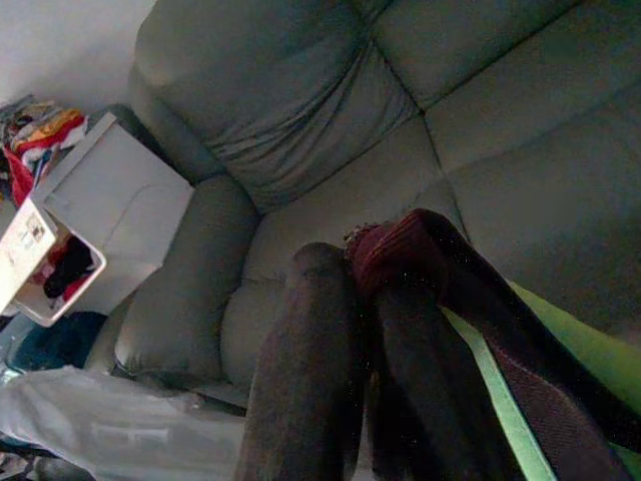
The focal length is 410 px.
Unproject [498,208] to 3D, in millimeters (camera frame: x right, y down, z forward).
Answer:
(245, -43, 569)

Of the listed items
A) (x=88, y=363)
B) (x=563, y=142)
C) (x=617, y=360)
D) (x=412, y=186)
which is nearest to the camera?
(x=617, y=360)

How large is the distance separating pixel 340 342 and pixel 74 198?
93.0cm

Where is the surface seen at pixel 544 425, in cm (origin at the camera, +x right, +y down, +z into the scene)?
(5.0, 4.3, 9.2)

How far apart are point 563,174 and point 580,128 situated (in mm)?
82

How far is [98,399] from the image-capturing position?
27.42 inches

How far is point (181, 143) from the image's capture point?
3.619ft

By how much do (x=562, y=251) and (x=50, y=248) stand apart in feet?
2.879

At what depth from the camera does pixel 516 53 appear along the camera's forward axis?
0.774 metres

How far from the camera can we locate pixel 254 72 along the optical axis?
2.964ft

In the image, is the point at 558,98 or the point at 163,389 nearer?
the point at 558,98

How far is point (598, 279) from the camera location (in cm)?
50.4

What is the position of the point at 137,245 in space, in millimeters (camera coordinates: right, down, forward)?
(-416, 13, 895)

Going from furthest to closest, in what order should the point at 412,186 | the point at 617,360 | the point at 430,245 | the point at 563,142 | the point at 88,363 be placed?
the point at 88,363 > the point at 412,186 > the point at 563,142 > the point at 617,360 > the point at 430,245

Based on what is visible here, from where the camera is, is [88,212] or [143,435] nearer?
[143,435]

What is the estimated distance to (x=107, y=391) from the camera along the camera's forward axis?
74.5 centimetres

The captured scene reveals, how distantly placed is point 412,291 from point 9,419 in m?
0.678

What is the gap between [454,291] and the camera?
0.088 meters

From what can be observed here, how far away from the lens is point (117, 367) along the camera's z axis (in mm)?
848

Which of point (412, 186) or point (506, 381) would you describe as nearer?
point (506, 381)

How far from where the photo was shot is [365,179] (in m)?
0.854

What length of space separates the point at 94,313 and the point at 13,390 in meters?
0.475

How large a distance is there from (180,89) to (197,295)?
0.496m
